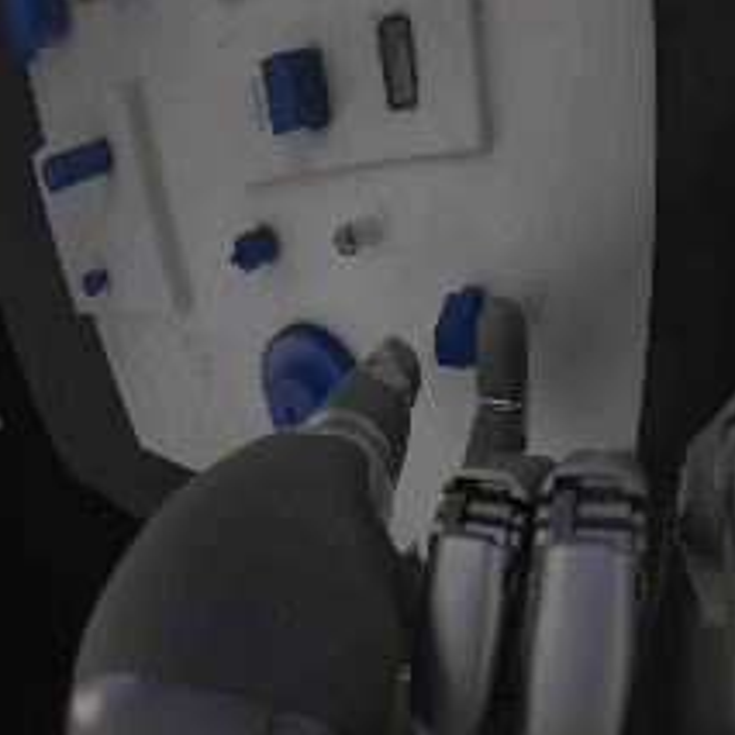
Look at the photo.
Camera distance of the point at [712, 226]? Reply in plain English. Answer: From the lens, the point at [712, 226] is about 4.7 in away.
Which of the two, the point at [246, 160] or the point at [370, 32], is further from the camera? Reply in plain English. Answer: Of the point at [246, 160] and the point at [370, 32], the one with the larger depth is the point at [246, 160].
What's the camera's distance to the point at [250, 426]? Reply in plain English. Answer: Seen from the camera, the point at [250, 426] lies at a depth of 11.4 in.
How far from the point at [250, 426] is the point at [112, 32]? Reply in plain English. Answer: Straight-line distance, the point at [112, 32] to the point at [250, 426]: 8.1 in.
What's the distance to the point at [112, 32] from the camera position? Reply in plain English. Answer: The camera is separated from the point at [112, 32] by 8.7 in.
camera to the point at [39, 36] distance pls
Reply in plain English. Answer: From the look of it, the point at [39, 36] is 8.9 in from the camera.
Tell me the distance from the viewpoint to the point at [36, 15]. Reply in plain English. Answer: Measured from the camera, the point at [36, 15] is 8.7 in away.
